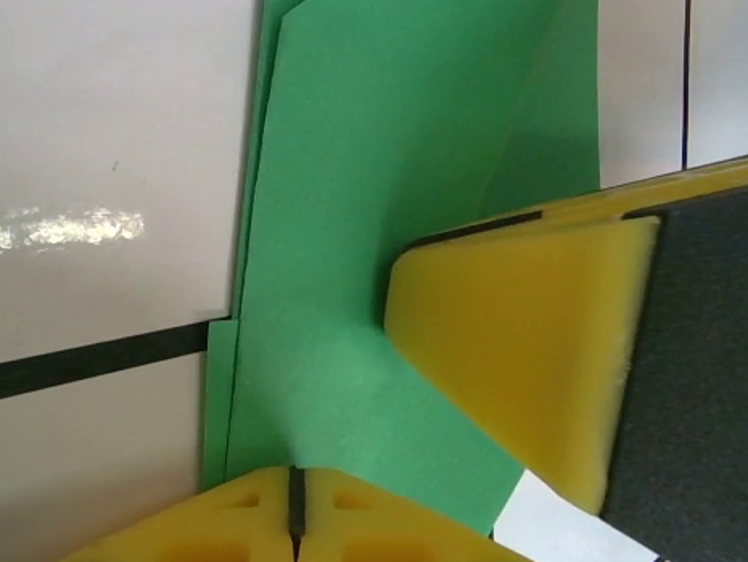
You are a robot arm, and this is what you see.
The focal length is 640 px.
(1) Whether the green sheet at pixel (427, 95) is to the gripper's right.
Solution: yep
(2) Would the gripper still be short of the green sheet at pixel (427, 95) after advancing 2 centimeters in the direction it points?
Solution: yep
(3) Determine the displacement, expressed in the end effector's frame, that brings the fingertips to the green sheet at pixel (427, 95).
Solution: right: 2.2 centimeters, up: 5.1 centimeters, forward: 3.9 centimeters
